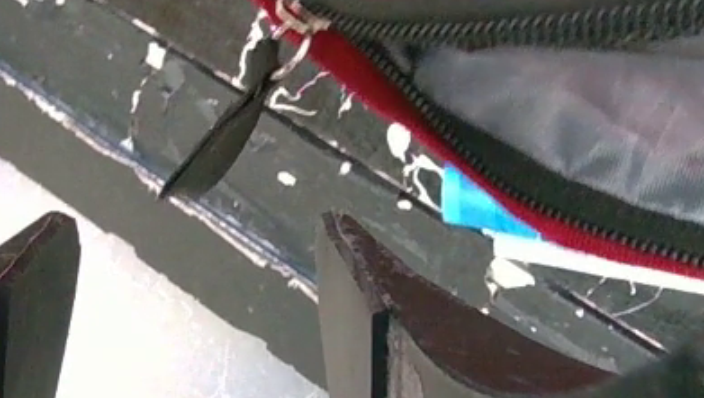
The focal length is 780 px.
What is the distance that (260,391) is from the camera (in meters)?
0.398

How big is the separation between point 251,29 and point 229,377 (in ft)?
0.637

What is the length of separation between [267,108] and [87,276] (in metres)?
0.173

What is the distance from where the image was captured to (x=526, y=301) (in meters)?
0.304

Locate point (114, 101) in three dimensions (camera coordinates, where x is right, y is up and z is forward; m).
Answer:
(-0.109, 0.044, 0.344)

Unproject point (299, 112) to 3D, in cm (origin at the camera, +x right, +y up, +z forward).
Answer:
(-2.1, 3.3, 30.1)

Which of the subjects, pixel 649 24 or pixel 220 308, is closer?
pixel 649 24

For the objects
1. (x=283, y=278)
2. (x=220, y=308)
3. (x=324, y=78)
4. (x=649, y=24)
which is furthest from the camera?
(x=220, y=308)

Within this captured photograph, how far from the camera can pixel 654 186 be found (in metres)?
0.158

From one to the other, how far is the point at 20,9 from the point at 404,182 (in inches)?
7.72

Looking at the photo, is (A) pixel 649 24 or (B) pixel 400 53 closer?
(A) pixel 649 24

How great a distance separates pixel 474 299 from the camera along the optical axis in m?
0.311

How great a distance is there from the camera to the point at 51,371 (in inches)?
4.79

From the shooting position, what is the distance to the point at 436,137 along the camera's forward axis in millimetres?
150

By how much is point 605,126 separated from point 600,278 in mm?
138

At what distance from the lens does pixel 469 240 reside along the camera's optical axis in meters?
0.300

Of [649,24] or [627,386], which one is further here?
[649,24]

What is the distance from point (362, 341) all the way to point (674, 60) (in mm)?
97

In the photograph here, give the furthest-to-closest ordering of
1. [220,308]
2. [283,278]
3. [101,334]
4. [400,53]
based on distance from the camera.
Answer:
[101,334], [220,308], [283,278], [400,53]

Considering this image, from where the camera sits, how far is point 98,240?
1.300ft

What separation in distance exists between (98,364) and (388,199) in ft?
0.795

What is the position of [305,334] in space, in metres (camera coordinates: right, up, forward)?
(-0.023, -0.061, 0.361)

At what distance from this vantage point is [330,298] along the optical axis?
0.127 meters
